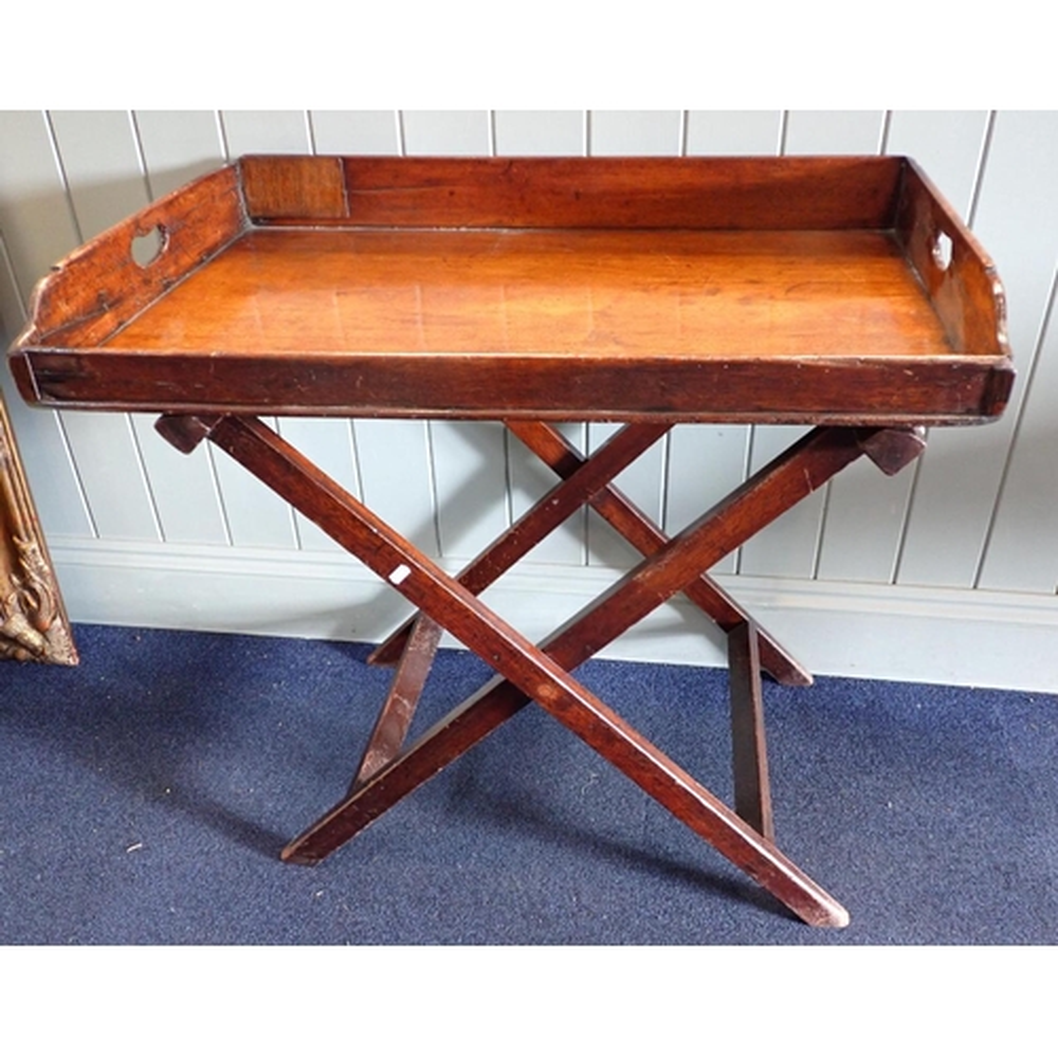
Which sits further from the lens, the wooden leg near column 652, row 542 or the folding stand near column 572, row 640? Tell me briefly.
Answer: The wooden leg is the farther one.
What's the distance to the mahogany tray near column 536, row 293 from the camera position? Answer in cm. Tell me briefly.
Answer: Maybe 126 cm.
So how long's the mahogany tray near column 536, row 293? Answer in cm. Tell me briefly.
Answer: That's around 76 cm.
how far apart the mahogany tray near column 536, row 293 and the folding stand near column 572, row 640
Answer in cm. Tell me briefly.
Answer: Straight line: 29 cm.
